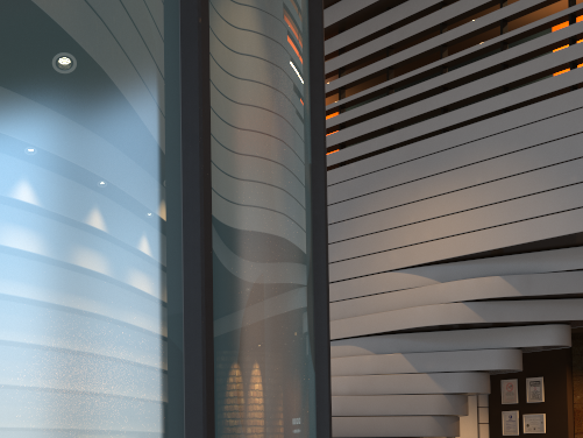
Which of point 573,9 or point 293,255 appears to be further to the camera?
point 573,9

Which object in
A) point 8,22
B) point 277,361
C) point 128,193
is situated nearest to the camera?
point 8,22

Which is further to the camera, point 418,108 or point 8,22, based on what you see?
point 418,108

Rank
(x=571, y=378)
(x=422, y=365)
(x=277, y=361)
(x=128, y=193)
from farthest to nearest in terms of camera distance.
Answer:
(x=571, y=378) > (x=422, y=365) > (x=277, y=361) > (x=128, y=193)

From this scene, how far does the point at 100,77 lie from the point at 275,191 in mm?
430

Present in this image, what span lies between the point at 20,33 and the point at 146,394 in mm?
380

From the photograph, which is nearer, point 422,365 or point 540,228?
point 540,228

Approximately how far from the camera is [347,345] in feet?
30.5

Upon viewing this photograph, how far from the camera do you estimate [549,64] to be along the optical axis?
822cm

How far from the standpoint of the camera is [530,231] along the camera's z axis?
26.6ft

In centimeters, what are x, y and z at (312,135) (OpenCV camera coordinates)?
(3, -14, 181)

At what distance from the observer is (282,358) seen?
1419 millimetres

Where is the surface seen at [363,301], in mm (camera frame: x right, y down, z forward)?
(638, 731, 9269)

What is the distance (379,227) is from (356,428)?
1820 mm

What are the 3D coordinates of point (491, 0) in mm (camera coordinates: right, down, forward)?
(1545, -1675, 8787)

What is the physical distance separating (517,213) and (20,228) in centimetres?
752

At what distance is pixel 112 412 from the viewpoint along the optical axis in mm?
1009

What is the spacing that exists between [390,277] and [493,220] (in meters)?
1.13

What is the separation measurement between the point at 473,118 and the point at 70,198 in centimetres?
789

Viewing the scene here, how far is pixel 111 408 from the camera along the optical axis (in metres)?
1.01

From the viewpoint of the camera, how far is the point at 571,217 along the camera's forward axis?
25.8ft

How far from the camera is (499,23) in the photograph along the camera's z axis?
878cm

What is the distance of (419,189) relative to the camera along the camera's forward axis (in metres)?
8.97
